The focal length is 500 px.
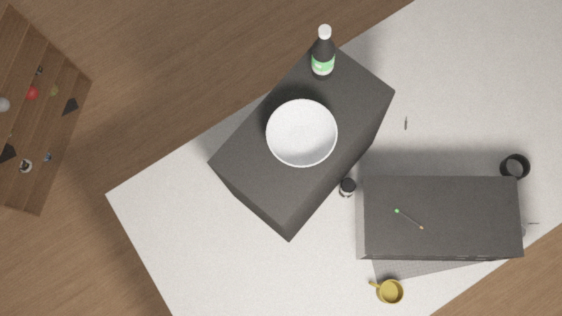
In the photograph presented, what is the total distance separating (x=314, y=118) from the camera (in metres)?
1.356

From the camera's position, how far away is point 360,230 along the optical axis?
5.270 ft

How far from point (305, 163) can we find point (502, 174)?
89.1 cm

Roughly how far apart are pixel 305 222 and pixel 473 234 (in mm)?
564

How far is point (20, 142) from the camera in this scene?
2.419 meters

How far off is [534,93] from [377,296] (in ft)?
3.168

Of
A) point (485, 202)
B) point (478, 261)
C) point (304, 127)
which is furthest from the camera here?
point (478, 261)

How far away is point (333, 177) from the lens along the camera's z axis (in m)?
1.531

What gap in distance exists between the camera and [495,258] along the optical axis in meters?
1.608

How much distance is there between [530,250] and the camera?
249.8 cm

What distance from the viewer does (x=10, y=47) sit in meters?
2.177

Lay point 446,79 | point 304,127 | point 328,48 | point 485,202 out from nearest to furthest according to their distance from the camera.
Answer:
point 328,48, point 304,127, point 485,202, point 446,79

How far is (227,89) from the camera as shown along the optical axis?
2.798 meters

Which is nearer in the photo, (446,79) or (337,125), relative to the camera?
(337,125)

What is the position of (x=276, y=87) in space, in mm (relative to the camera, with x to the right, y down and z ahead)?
(-13, -197, 1402)

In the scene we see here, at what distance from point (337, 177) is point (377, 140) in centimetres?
33.7

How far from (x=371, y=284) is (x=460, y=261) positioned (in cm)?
32.6

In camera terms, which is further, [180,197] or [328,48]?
[180,197]

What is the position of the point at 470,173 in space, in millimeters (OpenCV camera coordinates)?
(692, 56, 1829)

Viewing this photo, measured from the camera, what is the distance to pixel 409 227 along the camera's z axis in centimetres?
151.0

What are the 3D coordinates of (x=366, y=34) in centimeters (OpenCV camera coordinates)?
(33.9, -49.1, 199.0)

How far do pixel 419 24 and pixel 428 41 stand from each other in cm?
7.7
